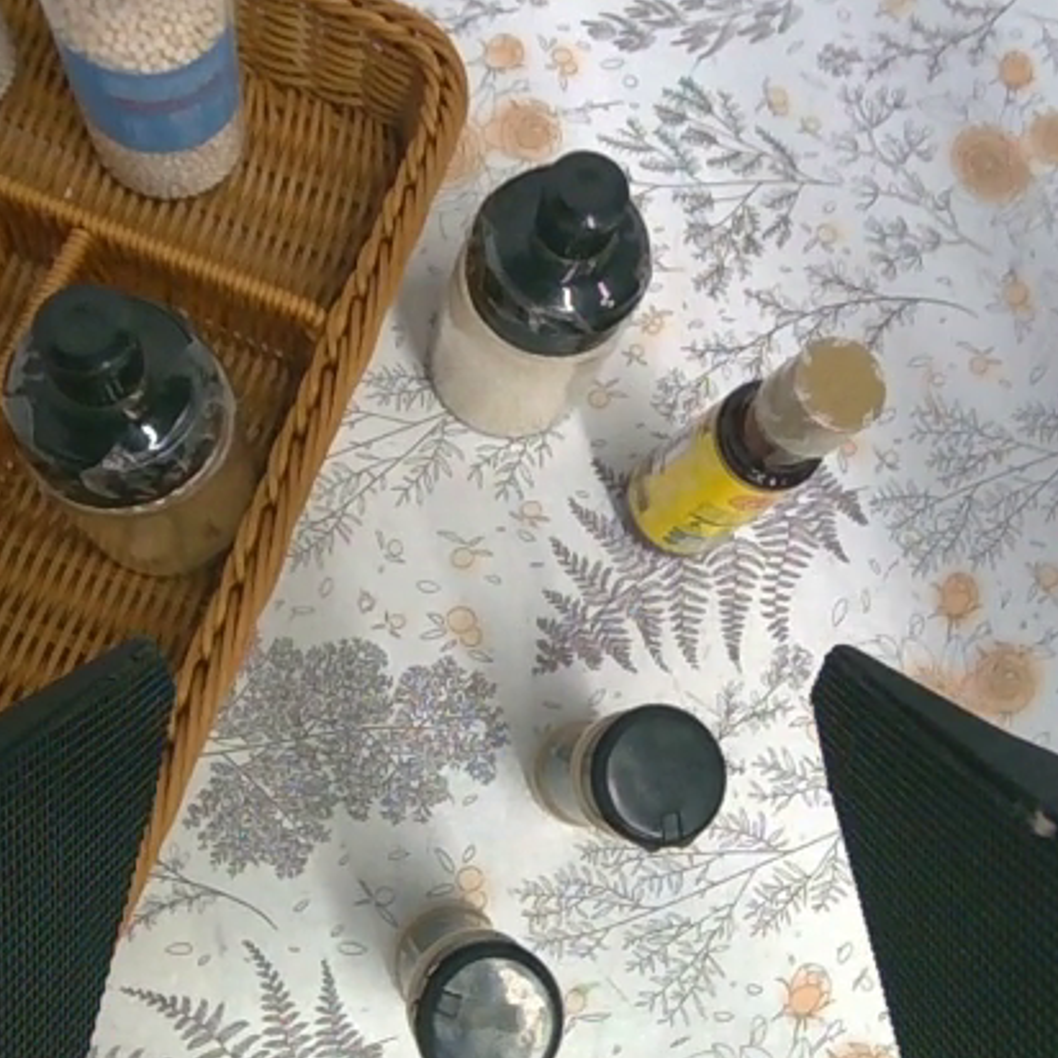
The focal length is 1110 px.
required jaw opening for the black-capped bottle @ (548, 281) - 5.6 cm
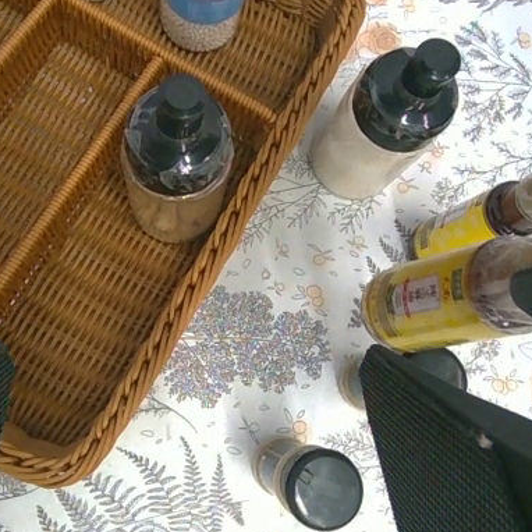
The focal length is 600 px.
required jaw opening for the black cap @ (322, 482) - 4.0 cm
